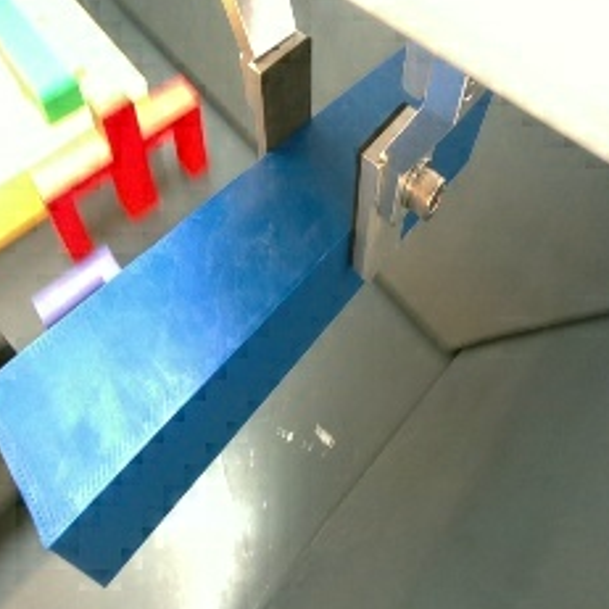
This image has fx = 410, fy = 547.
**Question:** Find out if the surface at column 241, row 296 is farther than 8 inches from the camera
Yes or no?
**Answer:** no

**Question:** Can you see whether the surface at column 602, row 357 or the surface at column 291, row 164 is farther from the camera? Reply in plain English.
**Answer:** That's the surface at column 602, row 357.

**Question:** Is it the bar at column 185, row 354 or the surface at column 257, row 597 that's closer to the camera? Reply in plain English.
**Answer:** Looks like the bar at column 185, row 354.

